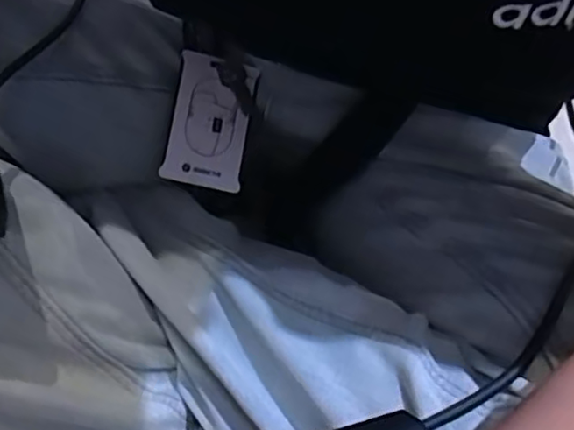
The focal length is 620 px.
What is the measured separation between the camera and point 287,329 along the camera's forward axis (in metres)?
0.303

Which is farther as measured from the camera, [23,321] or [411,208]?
[411,208]

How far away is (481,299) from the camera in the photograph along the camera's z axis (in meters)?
0.311

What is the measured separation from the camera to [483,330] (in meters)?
0.302

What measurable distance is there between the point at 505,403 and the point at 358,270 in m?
0.132

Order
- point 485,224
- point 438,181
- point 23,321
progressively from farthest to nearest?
point 438,181 > point 485,224 > point 23,321

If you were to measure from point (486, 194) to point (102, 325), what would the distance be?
22.2 cm

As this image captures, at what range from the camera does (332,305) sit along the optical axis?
12.50 inches

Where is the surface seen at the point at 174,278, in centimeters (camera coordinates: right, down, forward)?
(-6.6, 3.7, 35.5)

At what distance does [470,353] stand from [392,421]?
75 mm

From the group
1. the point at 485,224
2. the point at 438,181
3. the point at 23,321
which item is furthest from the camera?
the point at 438,181

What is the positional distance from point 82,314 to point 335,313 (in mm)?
129

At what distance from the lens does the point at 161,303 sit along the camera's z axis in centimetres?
34.7

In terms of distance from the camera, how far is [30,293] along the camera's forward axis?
29.9cm

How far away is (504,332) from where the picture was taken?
0.292m

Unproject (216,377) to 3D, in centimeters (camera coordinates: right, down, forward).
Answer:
(-3.7, 8.4, 32.3)

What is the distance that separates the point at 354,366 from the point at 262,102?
19.2 centimetres

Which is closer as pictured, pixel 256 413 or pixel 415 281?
pixel 256 413

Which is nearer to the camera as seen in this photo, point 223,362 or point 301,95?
point 223,362

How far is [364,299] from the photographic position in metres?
0.323

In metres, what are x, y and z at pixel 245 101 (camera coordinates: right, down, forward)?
(-0.028, -0.075, 0.404)

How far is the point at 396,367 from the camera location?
274mm

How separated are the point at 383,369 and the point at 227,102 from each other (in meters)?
0.201
